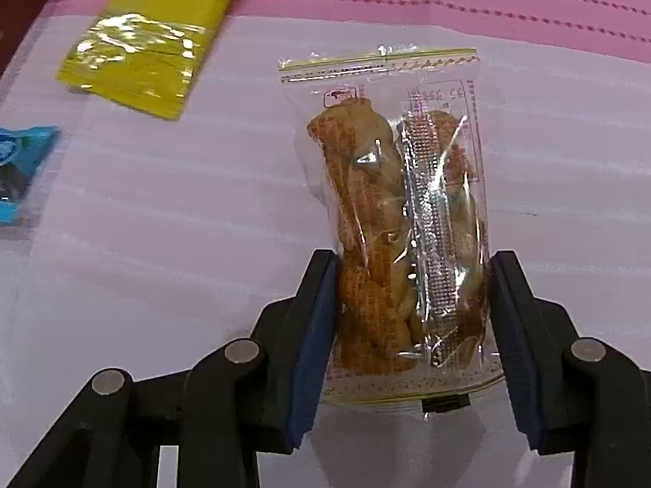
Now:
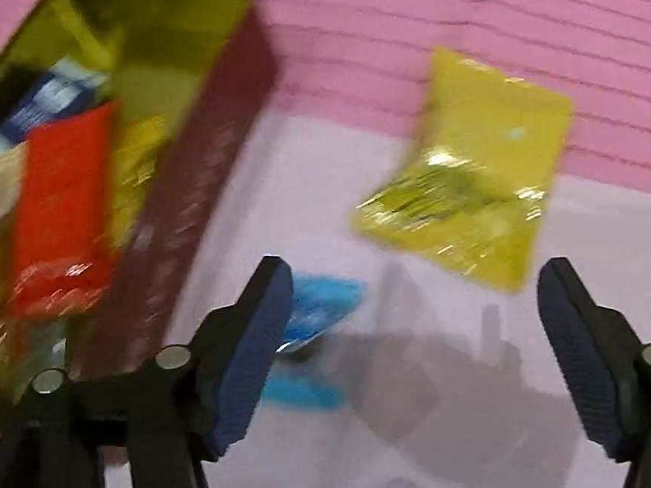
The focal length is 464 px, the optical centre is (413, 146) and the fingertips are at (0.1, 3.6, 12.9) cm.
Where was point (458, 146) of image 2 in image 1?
[130, 2]
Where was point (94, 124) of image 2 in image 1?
out of view
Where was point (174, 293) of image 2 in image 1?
out of view
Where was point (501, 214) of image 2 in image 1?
[161, 53]
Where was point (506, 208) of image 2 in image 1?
[165, 47]
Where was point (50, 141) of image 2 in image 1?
out of view
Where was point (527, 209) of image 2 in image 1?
[185, 44]
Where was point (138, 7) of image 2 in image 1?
out of view
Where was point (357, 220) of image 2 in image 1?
[60, 79]
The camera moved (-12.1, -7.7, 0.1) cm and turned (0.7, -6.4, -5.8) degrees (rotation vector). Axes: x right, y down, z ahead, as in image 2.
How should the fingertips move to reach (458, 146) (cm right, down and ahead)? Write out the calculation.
Same point in image 1: (130, 2)
Lens distortion: too large to triangulate
Depth ≈ 19.1 cm
Right of the camera = (x - centre x) * depth / focal length = (458 - 413) * 19.1 / 464 = 1.9 cm
Down from the camera = (y - centre y) * depth / focal length = (146 - 146) * 19.1 / 464 = 0.0 cm
Offset = (right, down, depth) - fingertips = (1.9, 0.0, 19.1) - (0.1, 3.6, 12.9) = (1.8, -3.6, 6.2) cm
Is that point where the fingertips would close? no
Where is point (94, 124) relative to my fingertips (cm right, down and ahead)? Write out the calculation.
Same point in image 1: out of view, so can't triangulate
Depth ≈ 18.7 cm
Right of the camera ≈ -15.5 cm
Down from the camera ≈ -1.1 cm
Offset = (right, down, depth) - fingertips = (-15.5, -1.1, 18.7) - (0.1, 3.6, 12.9) = (-15.6, -4.7, 5.8) cm
Is that point where the fingertips would close? no
